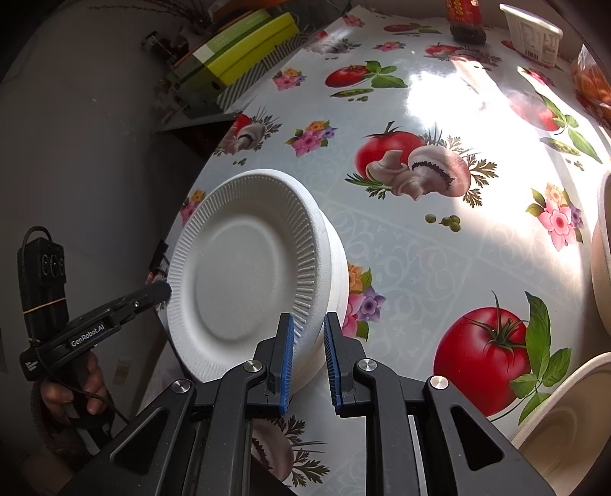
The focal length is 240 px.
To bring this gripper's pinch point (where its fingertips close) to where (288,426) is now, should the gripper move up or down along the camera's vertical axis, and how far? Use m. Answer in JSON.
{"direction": "down", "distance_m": 0.083}

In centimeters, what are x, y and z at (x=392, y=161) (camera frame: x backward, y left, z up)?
(-17.2, -7.2, 8.1)

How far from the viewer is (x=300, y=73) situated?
29.9 centimetres

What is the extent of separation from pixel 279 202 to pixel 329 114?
0.504 ft

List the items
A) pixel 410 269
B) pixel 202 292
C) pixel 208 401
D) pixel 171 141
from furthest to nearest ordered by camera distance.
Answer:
pixel 171 141, pixel 202 292, pixel 410 269, pixel 208 401

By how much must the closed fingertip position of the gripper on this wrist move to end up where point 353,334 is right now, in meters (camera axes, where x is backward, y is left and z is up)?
(-0.014, -0.030, -0.011)

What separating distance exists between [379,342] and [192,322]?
15.3cm

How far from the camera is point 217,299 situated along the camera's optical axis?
180 mm

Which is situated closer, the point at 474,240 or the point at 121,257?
the point at 474,240

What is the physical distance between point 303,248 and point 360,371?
8.1cm

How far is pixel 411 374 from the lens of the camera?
0.385ft

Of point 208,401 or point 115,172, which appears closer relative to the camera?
point 208,401

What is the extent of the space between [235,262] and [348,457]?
16.7cm

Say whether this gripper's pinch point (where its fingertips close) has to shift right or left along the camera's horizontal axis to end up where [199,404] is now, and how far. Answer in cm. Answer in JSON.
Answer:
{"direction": "left", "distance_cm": 3.6}

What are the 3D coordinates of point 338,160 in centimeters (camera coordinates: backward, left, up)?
(-20.0, -3.1, 9.1)

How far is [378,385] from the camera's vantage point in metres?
0.067

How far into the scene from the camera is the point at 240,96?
0.398m

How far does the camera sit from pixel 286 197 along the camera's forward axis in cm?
15.2

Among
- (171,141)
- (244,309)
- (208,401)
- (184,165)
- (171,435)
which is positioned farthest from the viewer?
(184,165)

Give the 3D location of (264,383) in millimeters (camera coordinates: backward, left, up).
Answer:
(-74, 14, -44)

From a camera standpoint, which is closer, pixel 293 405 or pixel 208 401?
pixel 208 401

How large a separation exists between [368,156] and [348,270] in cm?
10.7

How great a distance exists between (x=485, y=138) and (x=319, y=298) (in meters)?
0.193

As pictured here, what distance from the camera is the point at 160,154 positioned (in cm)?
83.8

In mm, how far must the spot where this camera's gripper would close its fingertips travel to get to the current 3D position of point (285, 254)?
49

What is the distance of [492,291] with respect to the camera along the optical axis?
0.357ft

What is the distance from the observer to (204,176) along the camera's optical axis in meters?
0.302
